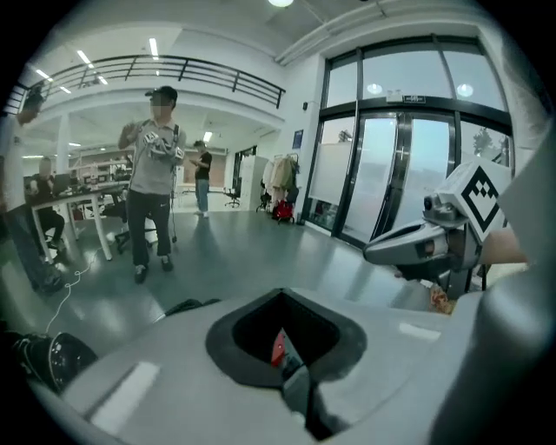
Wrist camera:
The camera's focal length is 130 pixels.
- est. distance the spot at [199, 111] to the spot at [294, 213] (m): 3.1
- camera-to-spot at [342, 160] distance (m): 2.1
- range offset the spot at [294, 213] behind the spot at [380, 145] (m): 1.3
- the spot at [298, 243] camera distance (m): 1.9
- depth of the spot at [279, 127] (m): 2.8
